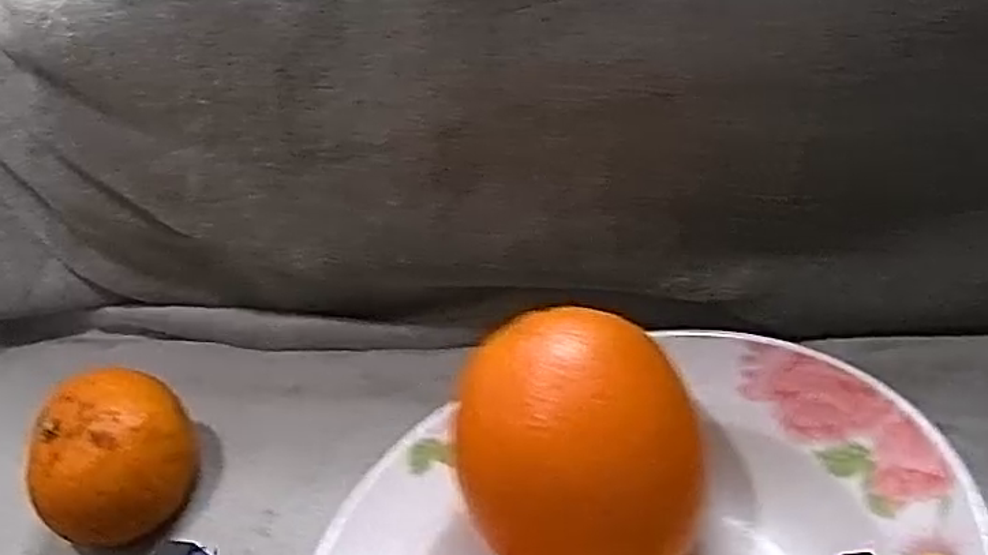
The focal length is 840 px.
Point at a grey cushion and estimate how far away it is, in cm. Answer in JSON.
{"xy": [818, 21], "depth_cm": 20.2}
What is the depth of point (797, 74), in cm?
21.4
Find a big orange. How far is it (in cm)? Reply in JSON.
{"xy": [575, 415], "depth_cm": 19.4}
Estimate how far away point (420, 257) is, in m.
0.30
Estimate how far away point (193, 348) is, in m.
0.39
